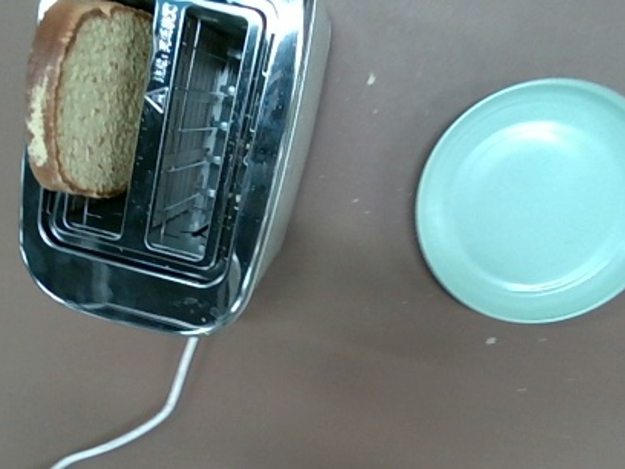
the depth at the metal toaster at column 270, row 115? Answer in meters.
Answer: Approximately 0.340 m.
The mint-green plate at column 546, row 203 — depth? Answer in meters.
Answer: Somewhere near 0.513 m.
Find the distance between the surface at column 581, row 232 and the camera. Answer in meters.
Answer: 0.514 m or so.
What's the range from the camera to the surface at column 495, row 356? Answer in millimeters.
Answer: Close to 549 mm.
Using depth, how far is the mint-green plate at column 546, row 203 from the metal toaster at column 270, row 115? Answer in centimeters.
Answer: About 28.3 cm, straight-line.
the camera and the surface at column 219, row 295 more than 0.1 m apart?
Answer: Yes.
